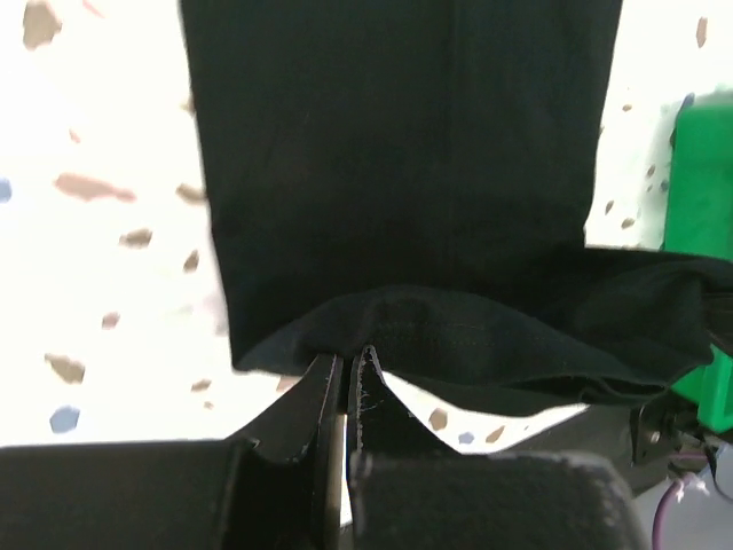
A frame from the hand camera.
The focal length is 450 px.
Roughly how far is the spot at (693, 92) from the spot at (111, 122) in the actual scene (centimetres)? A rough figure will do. about 36 cm
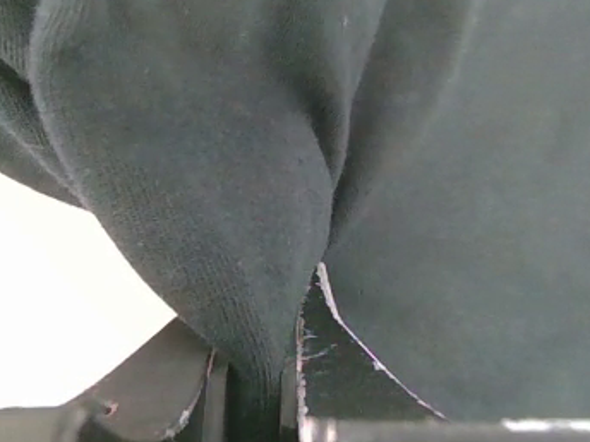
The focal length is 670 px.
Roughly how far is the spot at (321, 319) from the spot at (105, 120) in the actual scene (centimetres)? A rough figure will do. about 4 cm
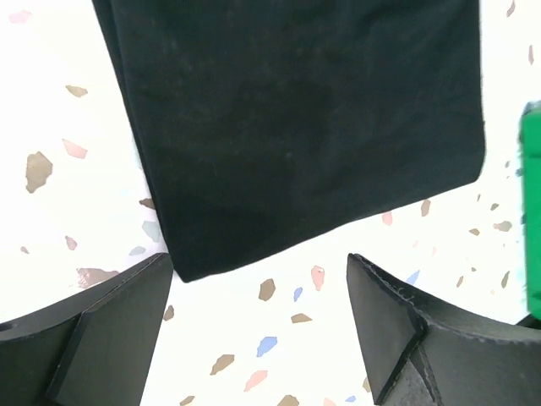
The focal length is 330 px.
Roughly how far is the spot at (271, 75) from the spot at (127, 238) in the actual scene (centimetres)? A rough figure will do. about 12 cm
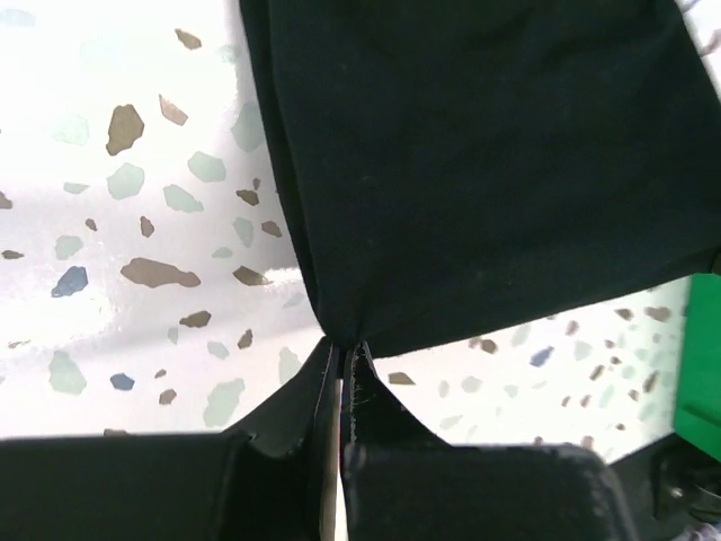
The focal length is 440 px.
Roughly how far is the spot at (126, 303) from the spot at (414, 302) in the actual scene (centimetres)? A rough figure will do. about 13 cm
